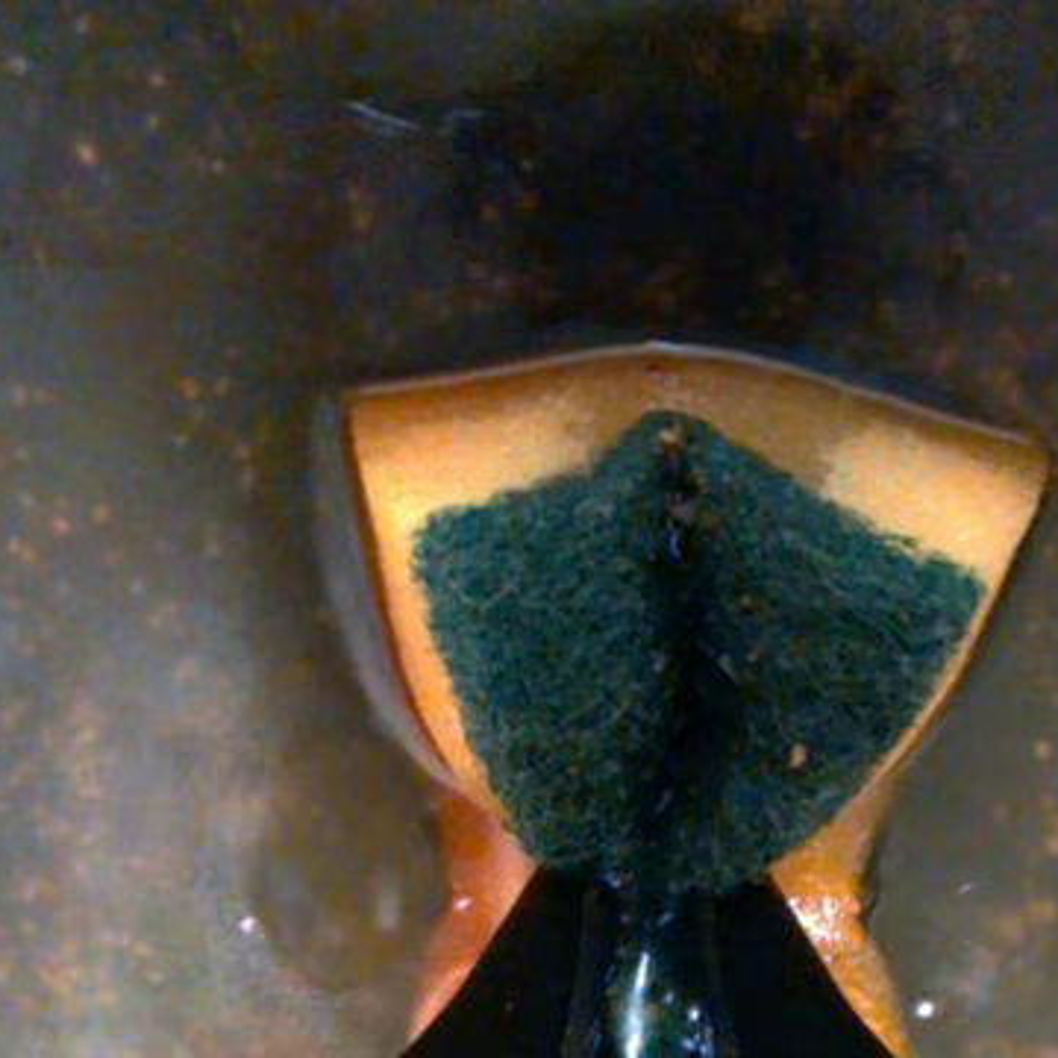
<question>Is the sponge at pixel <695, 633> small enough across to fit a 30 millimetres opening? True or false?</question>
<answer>false</answer>
